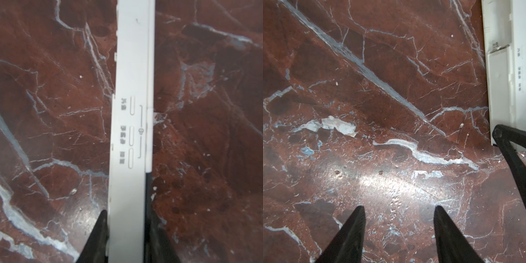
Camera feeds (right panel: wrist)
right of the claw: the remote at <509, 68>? yes
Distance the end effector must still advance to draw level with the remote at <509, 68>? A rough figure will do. 3 in
